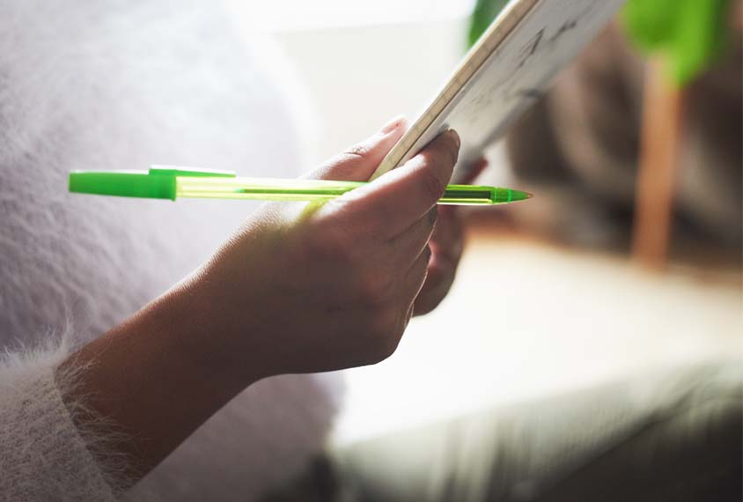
the green pen cap distance from lens (metres) = 0.332
the green pen cap longest visible dimension (metres) = 0.053
the green pen estimated length (metres) = 0.146
